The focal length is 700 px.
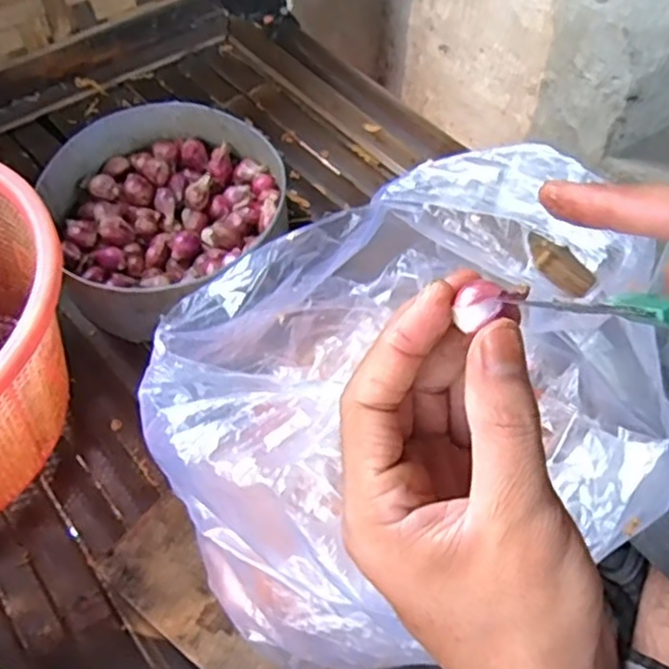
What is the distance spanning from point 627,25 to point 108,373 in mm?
824

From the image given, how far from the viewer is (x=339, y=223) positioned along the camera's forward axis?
335mm

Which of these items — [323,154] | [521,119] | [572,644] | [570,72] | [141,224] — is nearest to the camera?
[572,644]

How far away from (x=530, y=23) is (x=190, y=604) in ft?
3.208

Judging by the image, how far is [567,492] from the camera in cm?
29.3

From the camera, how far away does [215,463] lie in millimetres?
269

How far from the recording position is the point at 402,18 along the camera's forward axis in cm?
130.0

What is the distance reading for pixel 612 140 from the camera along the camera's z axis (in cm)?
104.8

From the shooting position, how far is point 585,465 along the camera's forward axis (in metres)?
0.297

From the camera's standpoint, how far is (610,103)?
1.011m

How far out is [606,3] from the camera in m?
0.956

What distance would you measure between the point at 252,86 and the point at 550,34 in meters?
0.541

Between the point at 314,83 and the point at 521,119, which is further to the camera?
the point at 521,119

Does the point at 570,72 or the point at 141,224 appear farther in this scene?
the point at 570,72

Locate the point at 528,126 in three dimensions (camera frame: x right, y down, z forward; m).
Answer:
(0.319, -0.342, 1.163)

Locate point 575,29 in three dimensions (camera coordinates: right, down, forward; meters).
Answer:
(0.339, -0.429, 0.997)

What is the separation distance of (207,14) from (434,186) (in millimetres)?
560

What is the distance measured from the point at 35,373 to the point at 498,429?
300 mm

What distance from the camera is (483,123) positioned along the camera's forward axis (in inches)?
49.27

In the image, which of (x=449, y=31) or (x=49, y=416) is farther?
(x=449, y=31)

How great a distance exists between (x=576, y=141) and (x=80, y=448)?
35.60 inches

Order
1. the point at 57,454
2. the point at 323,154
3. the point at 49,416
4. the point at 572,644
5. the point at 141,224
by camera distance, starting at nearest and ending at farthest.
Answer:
the point at 572,644
the point at 49,416
the point at 57,454
the point at 141,224
the point at 323,154

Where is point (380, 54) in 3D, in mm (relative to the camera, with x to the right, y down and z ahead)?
(88, -537, 1355)
